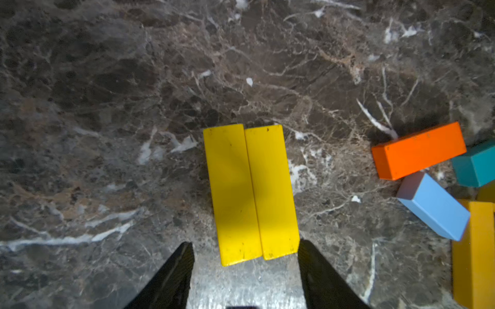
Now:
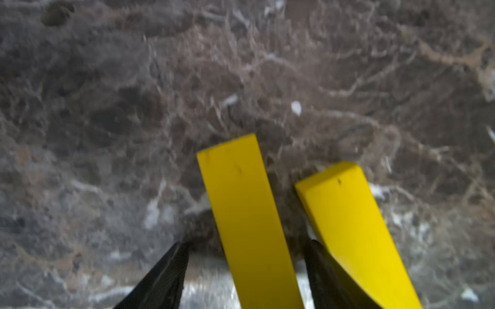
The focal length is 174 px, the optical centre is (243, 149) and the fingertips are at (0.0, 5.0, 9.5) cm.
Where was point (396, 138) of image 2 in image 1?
[310, 103]
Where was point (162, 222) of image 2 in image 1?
[153, 159]
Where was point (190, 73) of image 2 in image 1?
[177, 53]
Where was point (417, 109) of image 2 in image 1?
[320, 87]
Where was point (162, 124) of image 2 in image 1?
[154, 87]
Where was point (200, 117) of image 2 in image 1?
[183, 84]
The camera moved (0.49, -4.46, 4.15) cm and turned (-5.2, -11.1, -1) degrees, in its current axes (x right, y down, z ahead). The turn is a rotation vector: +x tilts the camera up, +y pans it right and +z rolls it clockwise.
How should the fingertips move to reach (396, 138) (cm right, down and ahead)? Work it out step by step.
Match in image 1: (310, 103)
Lens distortion: small, but non-square pixels can throw off triangulation
Depth by eye ≈ 9.4 cm
Right of the camera = (x − centre x) × depth ÷ focal length = (396 − 243) × 9.4 ÷ 174 = 8.3 cm
Down from the camera = (y − centre y) × depth ÷ focal length = (138 − 149) × 9.4 ÷ 174 = -0.6 cm
From the fingertips = (right, down, depth) − fingertips = (8.3, -0.6, 9.4) − (0.0, 5.0, 9.5) = (8.3, -5.6, -0.1) cm
Between the fingers? no
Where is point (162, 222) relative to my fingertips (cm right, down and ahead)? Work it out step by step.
Match in image 1: (153, 159)
Lens distortion: small
Without the rotation = (153, 159) rotated by (5.2, 11.1, 1) degrees = (192, 142)
Parallax in y = 142 − 222 = -80 px
Pixels from centre = 142 − 149 = -7 px
Depth = (focal length × move down − pixels from centre × move ahead) ÷ parallax = (174 × (-4.46) − (-7) × 4.15) ÷ (-80) = (-776.04 − (-29.05)) ÷ (-80) = -746.99 ÷ (-80) = 9.3 cm
Right of the camera ≈ -4.4 cm
Down from the camera ≈ 3.7 cm
From the fingertips = (right, down, depth) − fingertips = (-4.4, 3.7, 9.3) − (0.0, 5.0, 9.5) = (-4.4, -1.3, -0.2) cm
Between the fingers? maybe
